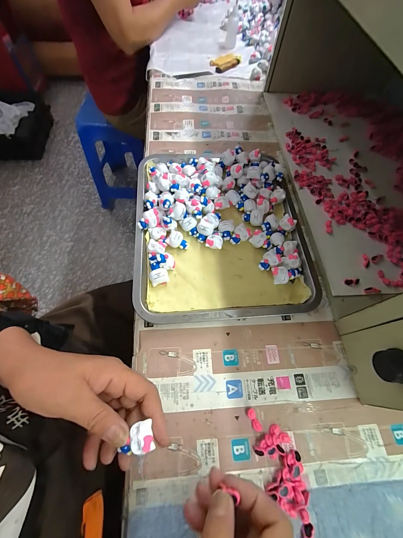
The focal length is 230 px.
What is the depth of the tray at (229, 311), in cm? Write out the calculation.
Edges: (132, 281), (320, 281)
Physical size ≈ 30.1 cm
Size in pixels = 320 - 132 = 188 px
Distance from the camera = focal length * physical size / size in pixels = 230 * 30.1 / 188 = 36.8 cm
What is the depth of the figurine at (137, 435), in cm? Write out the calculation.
Edges: (118, 448), (155, 448)
Physical size ≈ 3.4 cm
Size in pixels = 155 - 118 = 37 px
Distance from the camera = focal length * physical size / size in pixels = 230 * 3.4 / 37 = 21.1 cm
